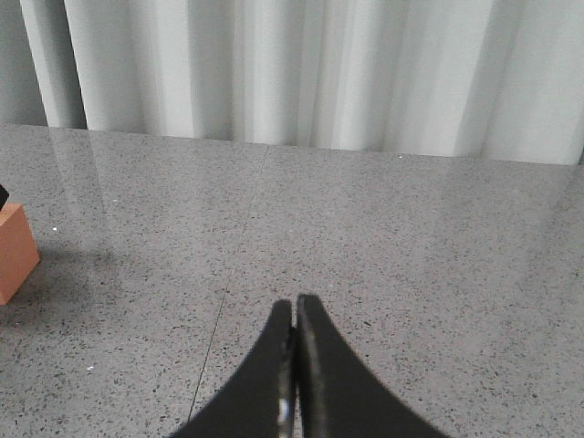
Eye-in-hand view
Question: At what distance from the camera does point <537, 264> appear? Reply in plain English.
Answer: From where the picture was taken, point <537, 264> is about 46.1 centimetres away.

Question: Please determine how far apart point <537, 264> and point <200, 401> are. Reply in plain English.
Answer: Going straight from point <537, 264> to point <200, 401> covers 35.7 centimetres.

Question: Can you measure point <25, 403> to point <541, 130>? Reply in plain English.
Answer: Point <541, 130> lies at a distance from point <25, 403> of about 70.4 centimetres.

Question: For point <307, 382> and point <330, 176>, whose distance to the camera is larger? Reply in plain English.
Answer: Seen from the camera, of point <307, 382> and point <330, 176> the further one is point <330, 176>.

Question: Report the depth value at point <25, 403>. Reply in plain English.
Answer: The distance from the camera to point <25, 403> is 29.7 centimetres.

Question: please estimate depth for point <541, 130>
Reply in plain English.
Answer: The z-distance from the camera to point <541, 130> is 66.9 centimetres.

